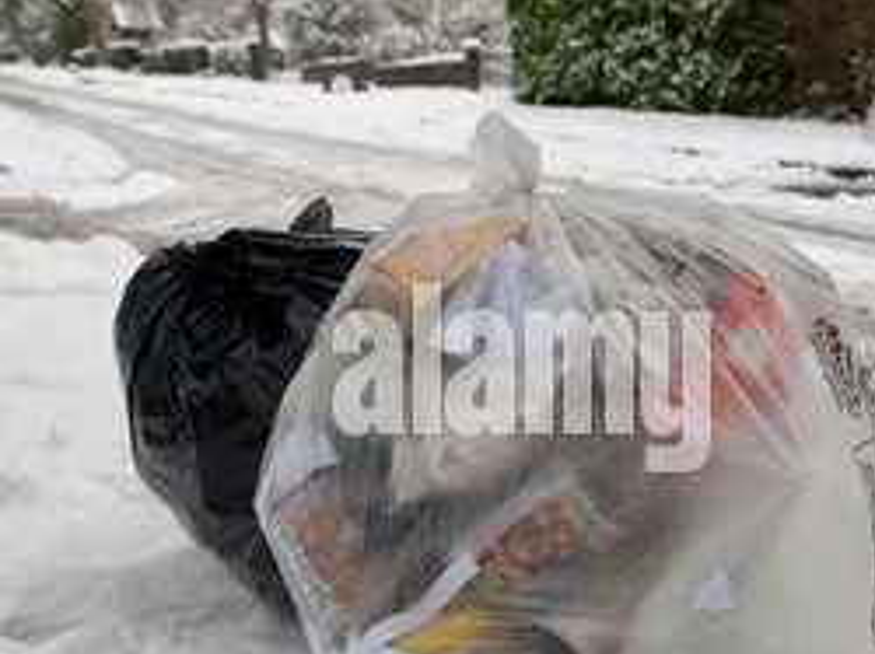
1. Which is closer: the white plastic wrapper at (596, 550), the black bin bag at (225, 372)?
the white plastic wrapper
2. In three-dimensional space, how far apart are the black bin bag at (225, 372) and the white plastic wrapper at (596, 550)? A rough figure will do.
57cm
